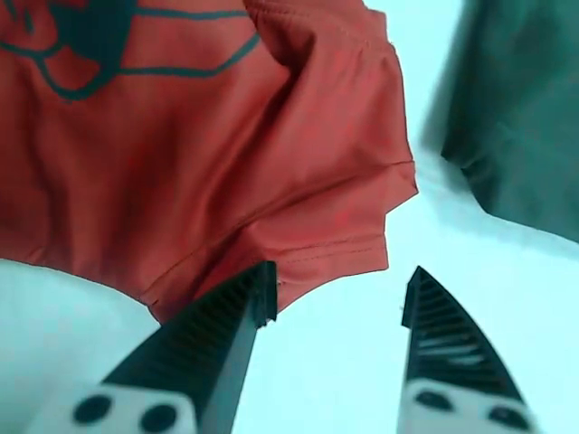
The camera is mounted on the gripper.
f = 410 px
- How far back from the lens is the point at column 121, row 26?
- approximately 0.16 metres
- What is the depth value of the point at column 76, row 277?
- approximately 0.18 metres
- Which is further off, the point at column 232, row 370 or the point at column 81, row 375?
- the point at column 81, row 375
